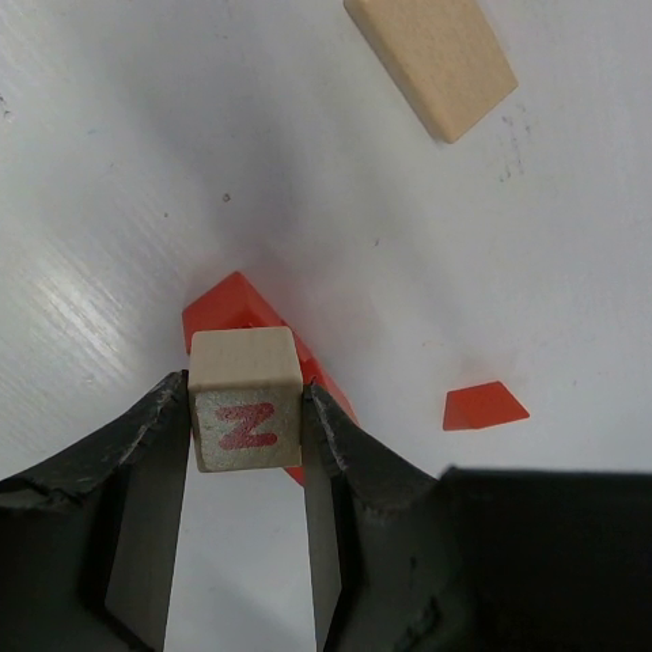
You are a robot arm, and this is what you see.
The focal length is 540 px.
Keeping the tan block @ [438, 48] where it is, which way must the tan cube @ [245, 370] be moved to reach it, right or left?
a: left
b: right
b
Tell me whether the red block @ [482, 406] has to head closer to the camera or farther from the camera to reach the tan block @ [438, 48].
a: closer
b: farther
a
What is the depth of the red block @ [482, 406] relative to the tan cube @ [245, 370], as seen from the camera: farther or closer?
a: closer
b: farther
b
